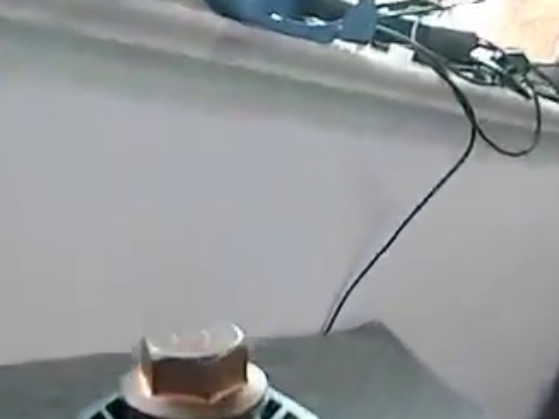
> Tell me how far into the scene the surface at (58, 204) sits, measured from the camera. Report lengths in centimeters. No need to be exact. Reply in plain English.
The depth of the surface at (58, 204) is 49cm.
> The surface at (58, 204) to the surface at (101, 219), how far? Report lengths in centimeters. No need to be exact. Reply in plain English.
The segment joining the surface at (58, 204) and the surface at (101, 219) has a length of 4cm.
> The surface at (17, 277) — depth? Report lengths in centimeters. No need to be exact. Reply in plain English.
The surface at (17, 277) appears at a camera distance of 49cm.
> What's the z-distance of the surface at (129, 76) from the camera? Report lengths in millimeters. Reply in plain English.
In this image, the depth of the surface at (129, 76) is roughly 490mm.
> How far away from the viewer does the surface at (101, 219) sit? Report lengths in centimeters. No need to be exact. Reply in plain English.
In camera coordinates, the surface at (101, 219) has a depth of 52cm.
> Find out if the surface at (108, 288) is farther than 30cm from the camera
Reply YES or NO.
YES.
